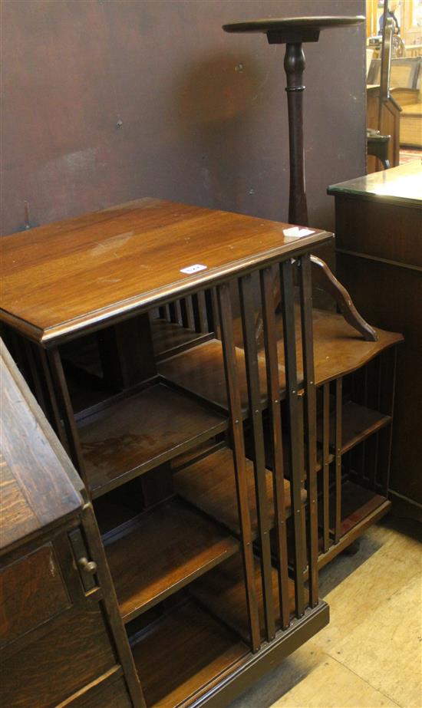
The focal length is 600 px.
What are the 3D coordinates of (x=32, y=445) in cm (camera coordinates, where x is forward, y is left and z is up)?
(80, 24, -12)

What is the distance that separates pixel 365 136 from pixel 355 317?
94 centimetres

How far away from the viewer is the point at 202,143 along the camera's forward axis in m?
1.75

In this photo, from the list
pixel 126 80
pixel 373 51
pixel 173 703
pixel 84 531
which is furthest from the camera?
pixel 373 51

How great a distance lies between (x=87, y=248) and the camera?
1.16 meters

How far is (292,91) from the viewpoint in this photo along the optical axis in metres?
1.50

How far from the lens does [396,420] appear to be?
182cm

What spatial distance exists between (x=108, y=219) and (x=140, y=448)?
1.74ft

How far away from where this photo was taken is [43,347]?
2.69 feet

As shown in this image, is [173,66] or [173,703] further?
[173,66]

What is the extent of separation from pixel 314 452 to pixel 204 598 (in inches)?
19.8

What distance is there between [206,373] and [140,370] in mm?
142

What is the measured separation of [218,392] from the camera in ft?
4.07

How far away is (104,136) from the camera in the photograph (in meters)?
1.54

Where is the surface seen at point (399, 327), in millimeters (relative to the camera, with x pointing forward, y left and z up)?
(1719, -537, 74)

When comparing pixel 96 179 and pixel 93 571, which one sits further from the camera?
pixel 96 179

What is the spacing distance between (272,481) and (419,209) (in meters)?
0.78

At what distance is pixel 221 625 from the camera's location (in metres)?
1.48

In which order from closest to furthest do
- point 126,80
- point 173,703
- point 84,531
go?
point 84,531
point 173,703
point 126,80

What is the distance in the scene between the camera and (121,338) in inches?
48.0

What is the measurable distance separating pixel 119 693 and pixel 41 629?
0.89 feet

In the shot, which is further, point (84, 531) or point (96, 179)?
point (96, 179)

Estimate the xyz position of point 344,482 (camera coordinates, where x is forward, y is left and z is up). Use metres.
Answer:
(1.99, -0.44, -0.43)
